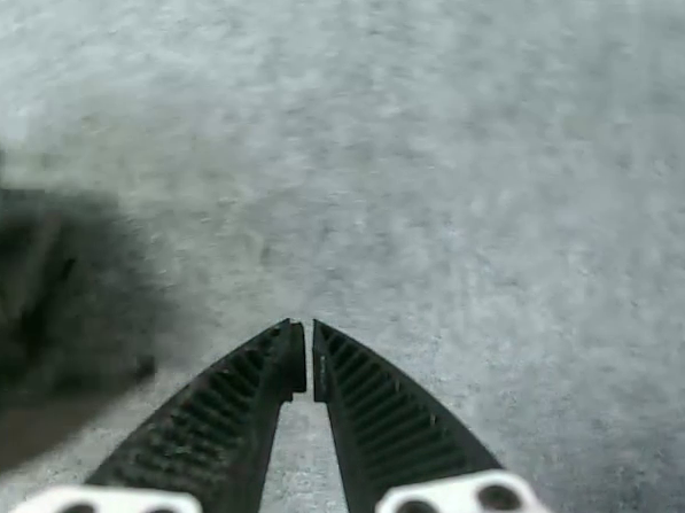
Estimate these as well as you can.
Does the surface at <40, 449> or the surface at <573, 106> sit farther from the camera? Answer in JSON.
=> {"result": "surface at <40, 449>"}
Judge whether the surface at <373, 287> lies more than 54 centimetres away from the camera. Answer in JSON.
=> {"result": false}
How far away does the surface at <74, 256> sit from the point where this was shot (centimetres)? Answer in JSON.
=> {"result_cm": 26}
